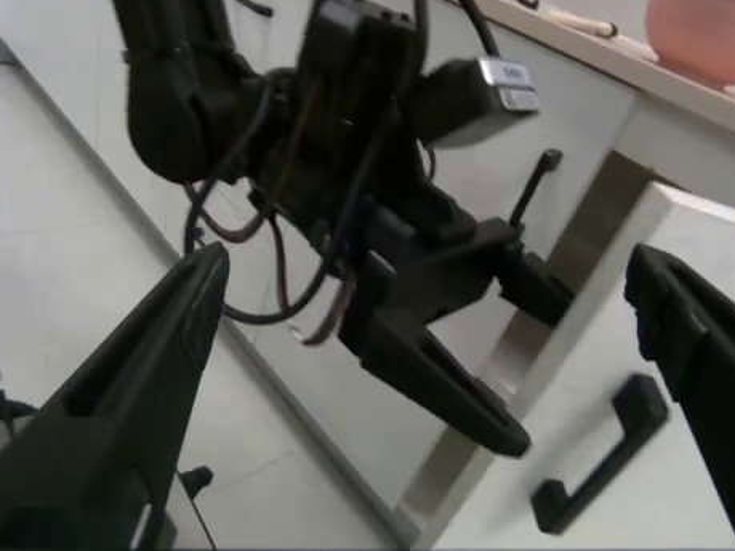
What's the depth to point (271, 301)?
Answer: About 91.8 cm.
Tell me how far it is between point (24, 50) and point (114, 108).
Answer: About 60.4 cm apart.
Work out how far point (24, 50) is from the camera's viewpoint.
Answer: About 155.6 cm from the camera.
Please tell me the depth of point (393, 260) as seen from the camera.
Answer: 23.3 cm, roughly.
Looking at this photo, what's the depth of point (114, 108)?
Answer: 122.4 cm.
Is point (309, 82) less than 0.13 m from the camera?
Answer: No.
